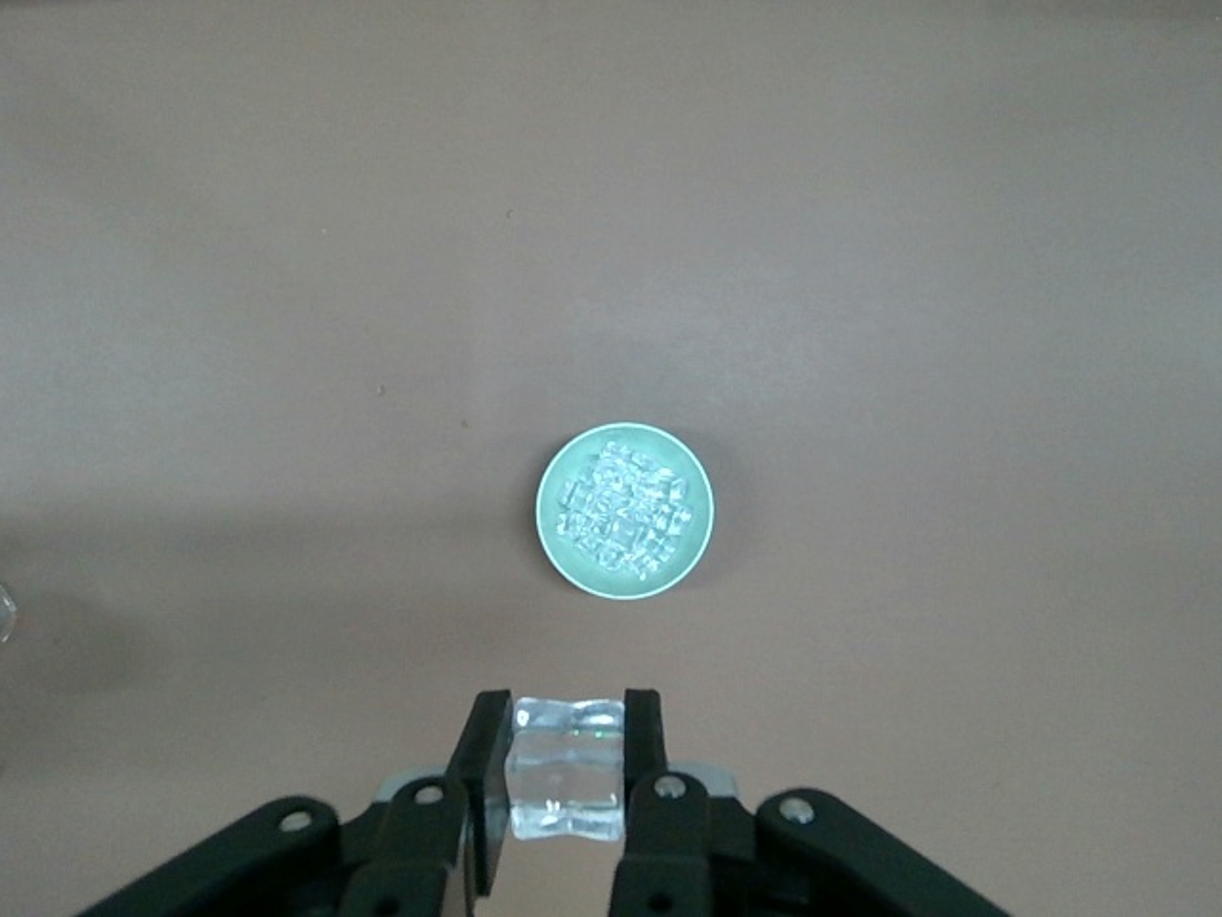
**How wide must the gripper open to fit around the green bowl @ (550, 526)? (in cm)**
approximately 14 cm

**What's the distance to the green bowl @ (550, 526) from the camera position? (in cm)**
approximately 58 cm

